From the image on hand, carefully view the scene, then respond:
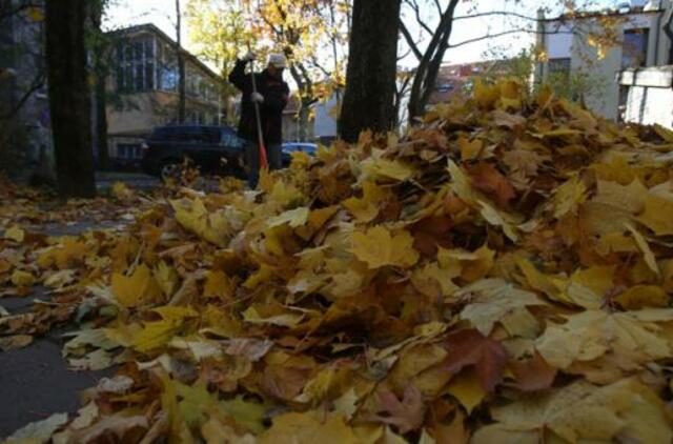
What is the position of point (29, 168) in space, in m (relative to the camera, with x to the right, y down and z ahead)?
(-6.11, -1.06, 12.30)

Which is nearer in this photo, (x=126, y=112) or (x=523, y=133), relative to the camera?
(x=523, y=133)

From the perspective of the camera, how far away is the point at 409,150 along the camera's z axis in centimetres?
205

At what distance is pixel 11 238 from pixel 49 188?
632cm

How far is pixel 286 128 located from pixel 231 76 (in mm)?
49909

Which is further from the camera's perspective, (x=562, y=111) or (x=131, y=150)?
(x=131, y=150)

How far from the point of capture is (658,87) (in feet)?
26.8

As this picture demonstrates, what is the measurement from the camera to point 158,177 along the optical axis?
654 inches

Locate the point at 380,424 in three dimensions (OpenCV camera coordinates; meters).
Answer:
(0.08, 0.35, 1.06)

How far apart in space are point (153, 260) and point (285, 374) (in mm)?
1137

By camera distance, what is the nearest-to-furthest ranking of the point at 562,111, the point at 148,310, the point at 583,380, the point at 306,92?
the point at 583,380
the point at 148,310
the point at 562,111
the point at 306,92

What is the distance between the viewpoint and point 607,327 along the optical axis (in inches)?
45.6

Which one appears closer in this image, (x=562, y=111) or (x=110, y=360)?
(x=110, y=360)

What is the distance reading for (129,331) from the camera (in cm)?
171

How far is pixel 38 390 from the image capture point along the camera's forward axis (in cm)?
154

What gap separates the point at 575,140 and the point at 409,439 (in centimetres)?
139

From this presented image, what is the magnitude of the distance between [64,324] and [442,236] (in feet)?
4.18

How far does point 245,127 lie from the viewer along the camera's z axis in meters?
6.01

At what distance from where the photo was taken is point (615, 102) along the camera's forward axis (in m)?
33.1

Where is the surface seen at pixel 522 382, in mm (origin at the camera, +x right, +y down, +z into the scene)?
(315, 272, 1047)

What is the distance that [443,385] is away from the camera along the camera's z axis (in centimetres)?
109

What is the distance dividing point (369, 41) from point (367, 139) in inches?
95.8

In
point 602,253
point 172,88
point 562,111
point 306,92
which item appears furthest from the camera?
point 172,88
